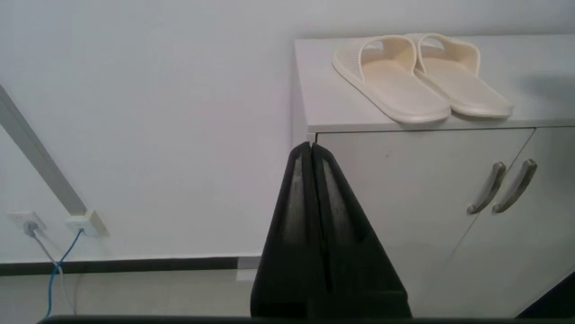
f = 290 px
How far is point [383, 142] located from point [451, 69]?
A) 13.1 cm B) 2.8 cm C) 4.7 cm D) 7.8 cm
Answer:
A
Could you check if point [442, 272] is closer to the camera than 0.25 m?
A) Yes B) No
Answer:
B
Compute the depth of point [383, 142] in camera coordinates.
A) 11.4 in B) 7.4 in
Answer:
A
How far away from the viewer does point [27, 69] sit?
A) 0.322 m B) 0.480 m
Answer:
B
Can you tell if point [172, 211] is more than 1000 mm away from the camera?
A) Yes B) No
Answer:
B
